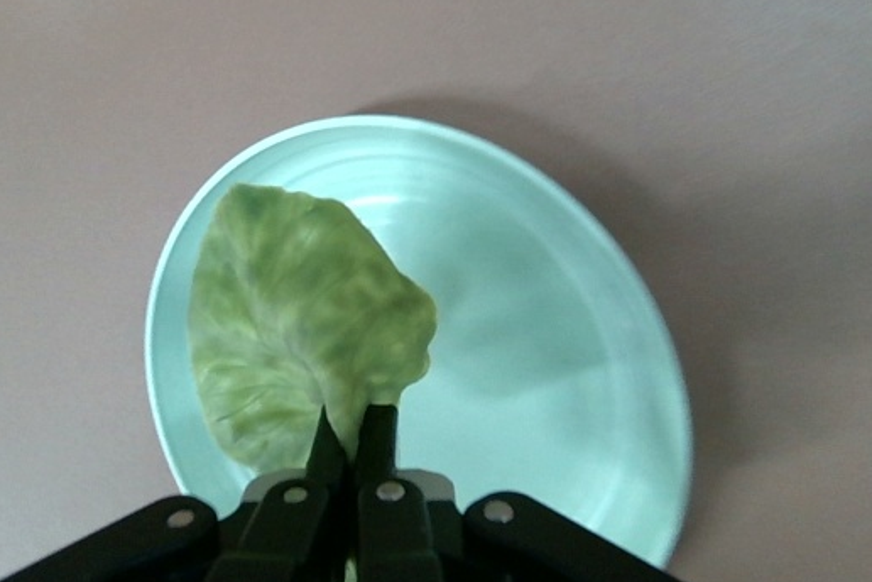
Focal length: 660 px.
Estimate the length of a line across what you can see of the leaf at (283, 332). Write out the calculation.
Physical span ≈ 5.9 cm
Endpoints: (188, 311), (428, 366)
Span in the image = √((428 - 188)² + (366 - 311)²) = 246 px
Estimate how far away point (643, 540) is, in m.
0.197
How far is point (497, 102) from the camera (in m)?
0.219
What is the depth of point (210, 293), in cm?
15.3
